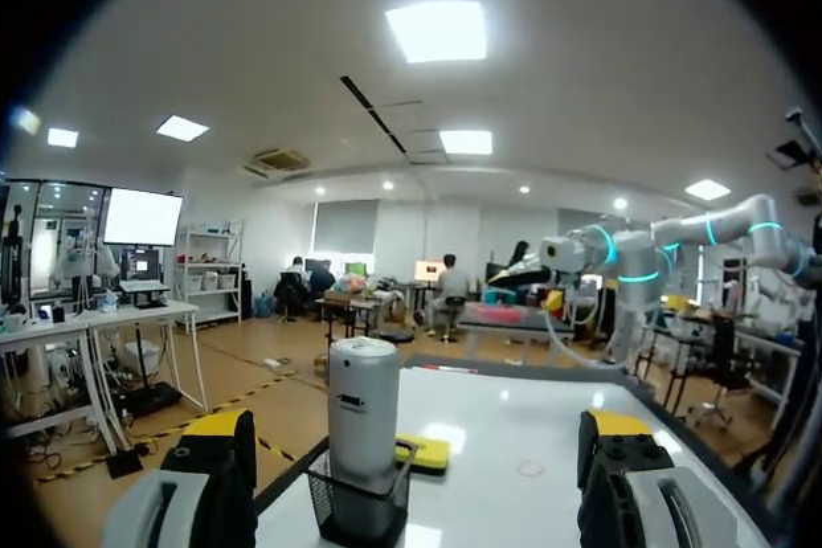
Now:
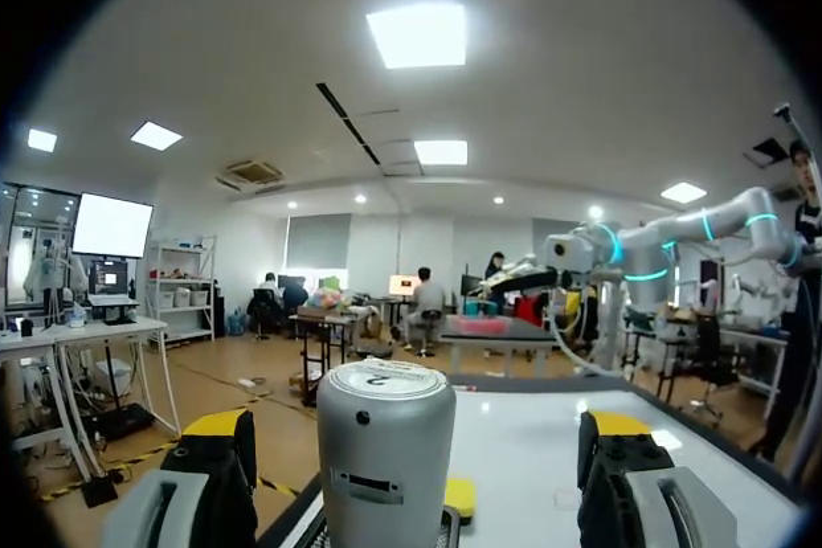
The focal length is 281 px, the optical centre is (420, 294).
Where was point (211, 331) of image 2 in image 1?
[238, 313]
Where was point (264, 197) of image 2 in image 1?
[291, 184]
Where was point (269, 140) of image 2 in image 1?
[295, 130]
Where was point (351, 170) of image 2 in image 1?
[378, 157]
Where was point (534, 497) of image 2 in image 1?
[501, 464]
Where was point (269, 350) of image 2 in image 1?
[295, 331]
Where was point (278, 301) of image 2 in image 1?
[305, 284]
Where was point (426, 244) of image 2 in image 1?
[453, 231]
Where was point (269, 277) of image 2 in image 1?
[296, 261]
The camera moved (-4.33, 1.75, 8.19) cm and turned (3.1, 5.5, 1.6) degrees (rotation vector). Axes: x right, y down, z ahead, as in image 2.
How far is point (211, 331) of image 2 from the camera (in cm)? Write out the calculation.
Same point in image 1: (238, 313)
Lens distortion: too large to triangulate
Depth ≈ 363.0 cm
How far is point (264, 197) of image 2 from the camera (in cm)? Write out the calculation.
Same point in image 1: (291, 184)
Lens distortion: too large to triangulate
Depth ≈ 413.0 cm
